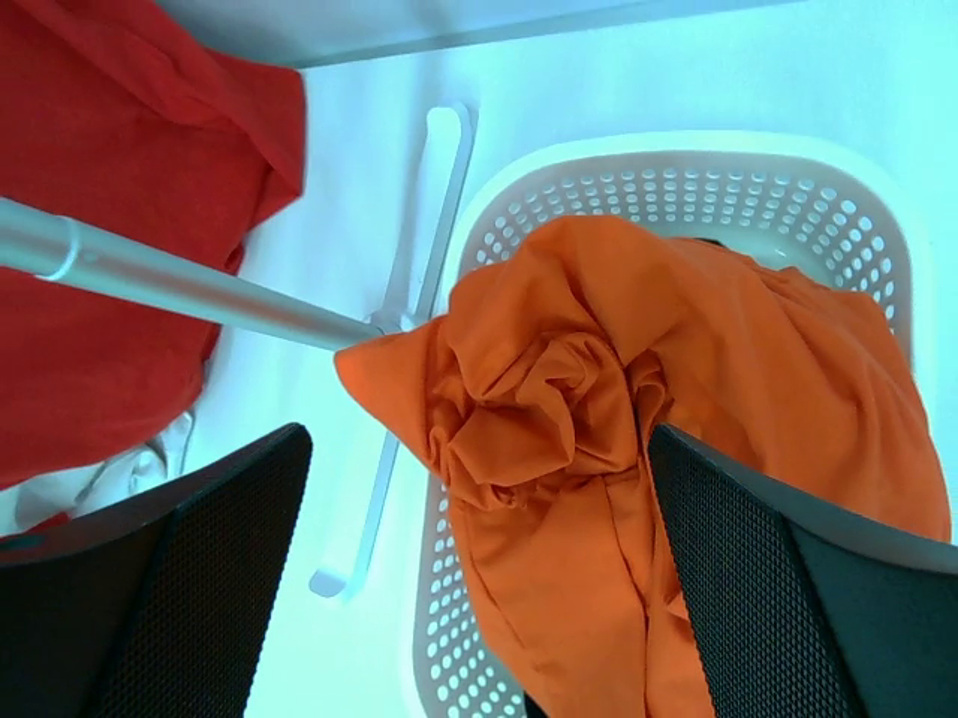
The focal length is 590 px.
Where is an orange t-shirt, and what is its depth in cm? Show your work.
Pixel: (599, 434)
Edge pixels: (464, 573), (882, 313)
Span in pixels = sqrt((882 - 464)^2 + (573 - 313)^2) = 492 px
Physical span ≈ 23.7 cm
Distance from the camera = focal length * physical span / span in pixels = 590 * 23.7 / 492 = 28.4 cm
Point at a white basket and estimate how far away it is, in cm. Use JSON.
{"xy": [704, 180], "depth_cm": 32.2}
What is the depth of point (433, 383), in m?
0.314
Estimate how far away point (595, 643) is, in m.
0.285
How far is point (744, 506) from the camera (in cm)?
9.6
